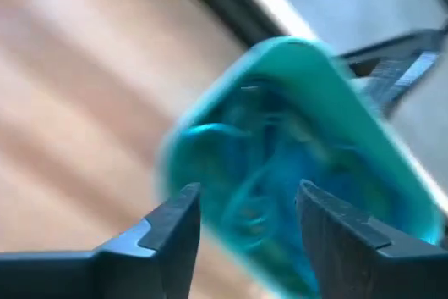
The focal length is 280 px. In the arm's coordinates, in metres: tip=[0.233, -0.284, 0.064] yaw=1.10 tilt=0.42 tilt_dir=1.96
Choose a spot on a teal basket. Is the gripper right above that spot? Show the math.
Teal basket: pixel (305, 155)
Going straight down, the gripper lands at: (220, 176)
Offset right in the image ≈ 0.053 m
Offset up in the image ≈ 0.011 m
Image right, in the arm's axes = (cos(yaw), sin(yaw)) = (cos(1.10), sin(1.10)) = (0.454, 0.891)
Image up, in the arm's axes = (-sin(yaw), cos(yaw)) = (-0.891, 0.454)
Move = offset right * image right + offset up * image up = 0.053 * (0.454, 0.891) + 0.011 * (-0.891, 0.454) = (0.014, 0.052) m
Goal = tip + move = (0.233, -0.284) + (0.014, 0.052) = (0.247, -0.232) m
Length of the move = sqrt(0.014^2 + 0.052^2) = 0.054 m
Lined up (within 0.02 m)? 0.054 >= 0.02, so no
